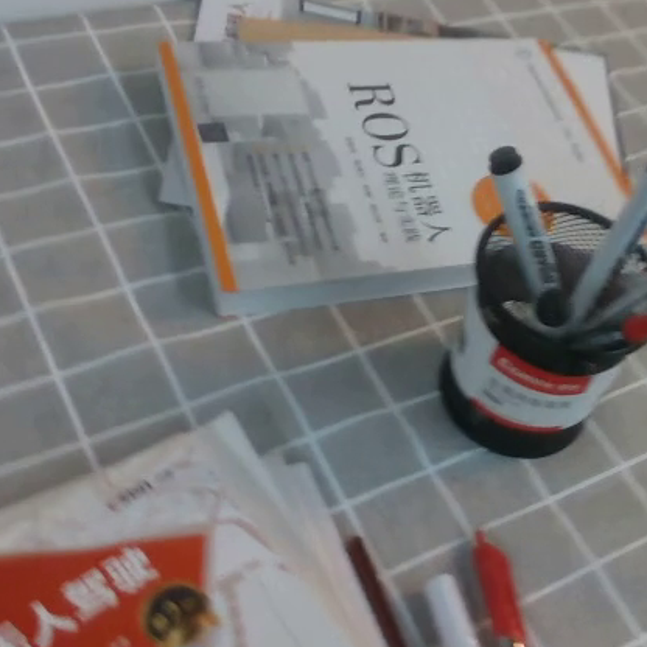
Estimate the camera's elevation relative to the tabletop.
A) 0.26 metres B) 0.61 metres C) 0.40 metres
C) 0.40 metres
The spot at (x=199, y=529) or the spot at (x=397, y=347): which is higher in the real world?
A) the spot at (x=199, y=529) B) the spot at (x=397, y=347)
A) the spot at (x=199, y=529)
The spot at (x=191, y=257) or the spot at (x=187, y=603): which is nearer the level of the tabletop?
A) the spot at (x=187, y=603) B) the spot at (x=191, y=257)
B) the spot at (x=191, y=257)
